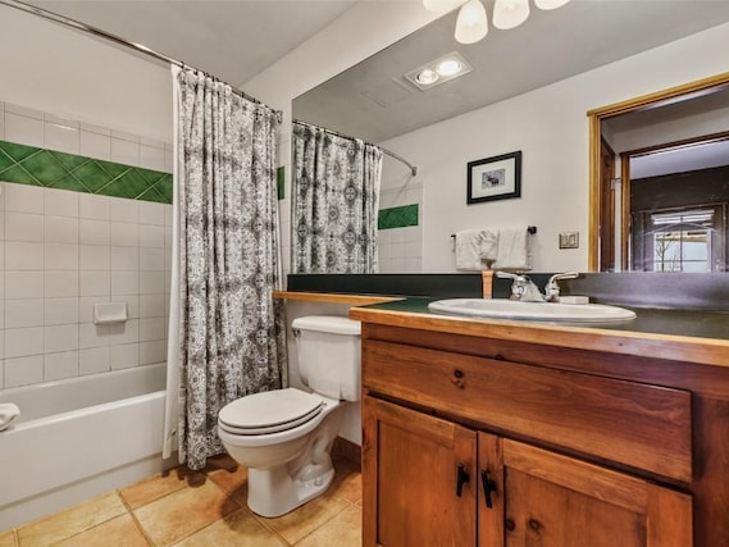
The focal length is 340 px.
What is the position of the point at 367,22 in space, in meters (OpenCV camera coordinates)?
(0.01, -1.24, 1.67)

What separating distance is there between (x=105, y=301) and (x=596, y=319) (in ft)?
7.77

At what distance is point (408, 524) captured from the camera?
2.99 ft

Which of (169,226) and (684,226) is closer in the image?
(684,226)

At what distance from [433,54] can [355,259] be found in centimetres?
100

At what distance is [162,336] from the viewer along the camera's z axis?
2.18 m

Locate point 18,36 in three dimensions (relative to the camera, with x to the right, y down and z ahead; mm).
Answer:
(-1788, -1224, 1702)

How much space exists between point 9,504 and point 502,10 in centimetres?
256

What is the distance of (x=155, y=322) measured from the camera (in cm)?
216

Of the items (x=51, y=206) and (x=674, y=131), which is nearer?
(x=674, y=131)

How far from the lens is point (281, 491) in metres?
1.34

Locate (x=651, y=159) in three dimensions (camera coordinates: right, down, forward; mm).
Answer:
(895, -356, 1065)

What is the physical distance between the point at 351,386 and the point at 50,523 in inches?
48.9

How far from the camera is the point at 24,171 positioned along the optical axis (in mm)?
1717

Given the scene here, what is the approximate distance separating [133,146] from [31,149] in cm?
49

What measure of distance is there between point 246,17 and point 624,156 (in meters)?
1.86

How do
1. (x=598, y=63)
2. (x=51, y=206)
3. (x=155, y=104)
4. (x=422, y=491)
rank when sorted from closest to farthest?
(x=422, y=491)
(x=598, y=63)
(x=51, y=206)
(x=155, y=104)

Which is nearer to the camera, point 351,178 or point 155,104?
point 351,178

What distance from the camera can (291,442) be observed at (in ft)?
4.13

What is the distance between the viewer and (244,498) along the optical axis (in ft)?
4.66

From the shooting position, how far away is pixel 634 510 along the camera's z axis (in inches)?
24.2

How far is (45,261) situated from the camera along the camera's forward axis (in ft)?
5.80

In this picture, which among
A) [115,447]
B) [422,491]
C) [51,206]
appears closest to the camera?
[422,491]
